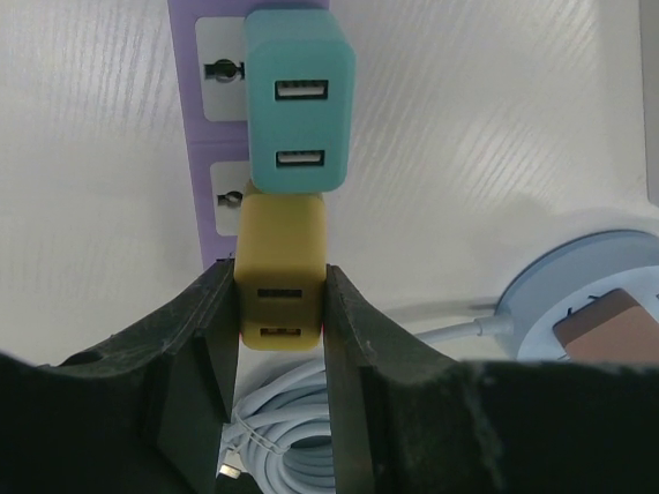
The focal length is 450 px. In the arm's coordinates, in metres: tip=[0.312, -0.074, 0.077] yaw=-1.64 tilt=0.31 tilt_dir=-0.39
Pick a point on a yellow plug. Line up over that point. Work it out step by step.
Yellow plug: at (281, 248)
Spot straight below the gripper: (280, 270)
Offset right in the image ≈ 0.000 m
Offset up in the image ≈ 0.021 m
Image right, in the arm's axes = (cos(yaw), sin(yaw)) = (cos(-1.64), sin(-1.64)) = (-0.069, -0.998)
Image up, in the arm's axes = (-sin(yaw), cos(yaw)) = (0.998, -0.069)
Move = offset right × image right + offset up × image up = 0.000 × (-0.069, -0.998) + 0.021 × (0.998, -0.069) = (0.021, -0.001) m
New position = tip + move = (0.312, -0.074) + (0.021, -0.001) = (0.333, -0.075) m
Length of the move = √(0.021² + (-0.001)²) = 0.021 m
Lined up already (within 0.02 m)? 0.021 ≥ 0.02, so no
